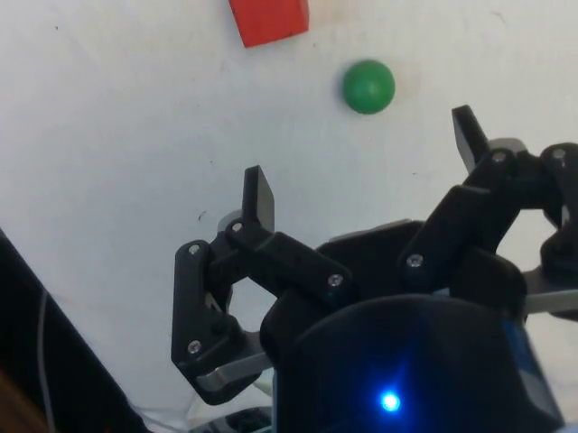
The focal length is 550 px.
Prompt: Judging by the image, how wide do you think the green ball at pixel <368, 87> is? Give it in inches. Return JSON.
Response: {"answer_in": 1.7}

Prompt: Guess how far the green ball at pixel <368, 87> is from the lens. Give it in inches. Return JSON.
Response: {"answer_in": 17.4}

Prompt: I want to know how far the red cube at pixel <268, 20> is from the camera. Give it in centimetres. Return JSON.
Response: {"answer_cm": 39.8}

